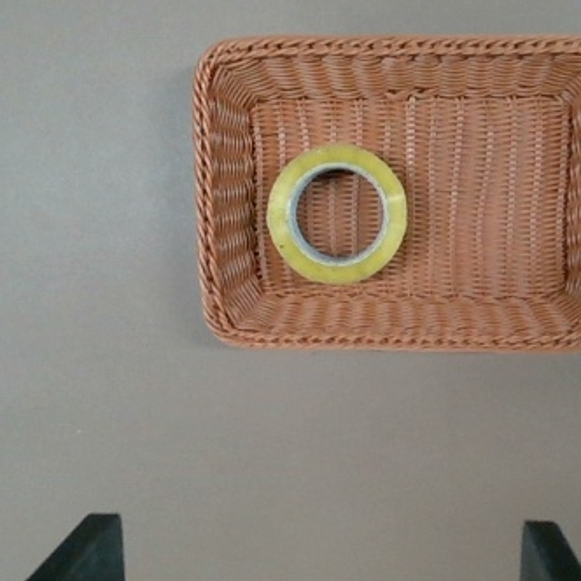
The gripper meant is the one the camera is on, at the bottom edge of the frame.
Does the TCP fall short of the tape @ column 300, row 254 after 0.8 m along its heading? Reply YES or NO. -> NO.
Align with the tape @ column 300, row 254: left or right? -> Left.
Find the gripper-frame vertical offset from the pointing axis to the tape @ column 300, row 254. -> 0.07 m up.
